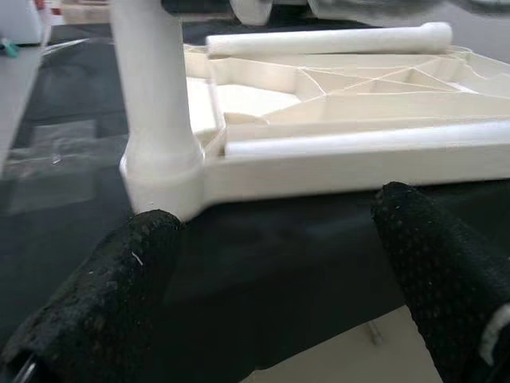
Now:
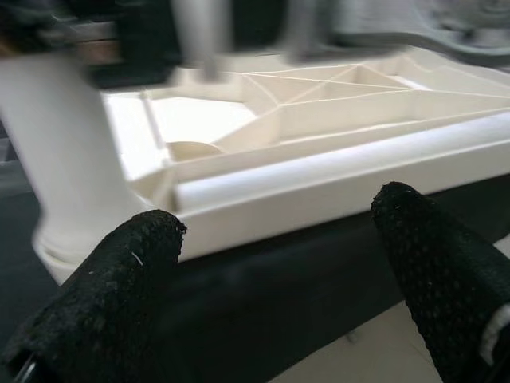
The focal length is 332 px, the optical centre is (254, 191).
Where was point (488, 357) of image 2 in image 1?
on the gripper
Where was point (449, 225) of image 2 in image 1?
on the gripper
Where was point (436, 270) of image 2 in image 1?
on the gripper
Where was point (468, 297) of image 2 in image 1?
on the gripper
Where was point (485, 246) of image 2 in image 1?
on the gripper
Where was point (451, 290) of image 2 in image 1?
on the gripper
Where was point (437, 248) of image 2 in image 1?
on the gripper
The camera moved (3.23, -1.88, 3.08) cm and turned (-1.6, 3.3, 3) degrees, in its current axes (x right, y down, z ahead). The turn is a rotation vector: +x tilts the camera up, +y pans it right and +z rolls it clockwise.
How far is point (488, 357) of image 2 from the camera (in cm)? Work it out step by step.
Same point in image 1: it moves with the camera, so can't triangulate
Depth by eye ≈ 5.6 cm
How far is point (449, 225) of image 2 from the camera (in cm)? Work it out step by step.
Same point in image 1: it moves with the camera, so can't triangulate
Depth by eye ≈ 7.2 cm
